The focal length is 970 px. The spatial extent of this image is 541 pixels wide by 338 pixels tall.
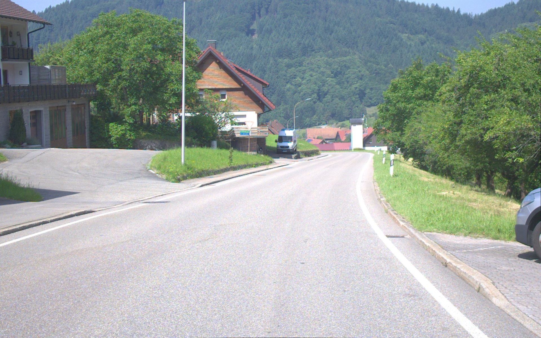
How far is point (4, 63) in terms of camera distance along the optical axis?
62.7m

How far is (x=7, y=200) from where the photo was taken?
84.4 ft

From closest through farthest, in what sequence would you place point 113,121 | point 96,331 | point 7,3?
point 96,331
point 7,3
point 113,121

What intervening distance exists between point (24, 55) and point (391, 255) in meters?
54.9

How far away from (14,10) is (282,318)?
58.4 metres

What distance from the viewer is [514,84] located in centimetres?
2896

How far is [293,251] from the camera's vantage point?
14401 mm

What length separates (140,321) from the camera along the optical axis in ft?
28.2

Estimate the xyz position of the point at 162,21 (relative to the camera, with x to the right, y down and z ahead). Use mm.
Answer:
(-8789, -11817, 79597)

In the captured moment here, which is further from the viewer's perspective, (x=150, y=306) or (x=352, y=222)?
(x=352, y=222)

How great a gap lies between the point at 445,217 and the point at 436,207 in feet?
8.04

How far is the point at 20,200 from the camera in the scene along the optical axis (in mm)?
26152

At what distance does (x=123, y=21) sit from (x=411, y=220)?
6335cm

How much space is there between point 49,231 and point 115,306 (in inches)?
351

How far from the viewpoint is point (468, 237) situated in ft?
52.7

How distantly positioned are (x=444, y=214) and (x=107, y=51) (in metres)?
63.2

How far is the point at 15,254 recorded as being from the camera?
14.1 m

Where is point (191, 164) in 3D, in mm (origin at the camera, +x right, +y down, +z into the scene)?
(-3633, -54, 45372)

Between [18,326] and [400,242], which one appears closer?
[18,326]

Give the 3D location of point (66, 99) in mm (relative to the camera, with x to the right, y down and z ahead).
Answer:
(-14922, -4853, 71306)

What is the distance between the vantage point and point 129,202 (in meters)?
27.2

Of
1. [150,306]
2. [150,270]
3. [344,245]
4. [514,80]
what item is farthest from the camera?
[514,80]

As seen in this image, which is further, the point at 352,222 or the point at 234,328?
the point at 352,222
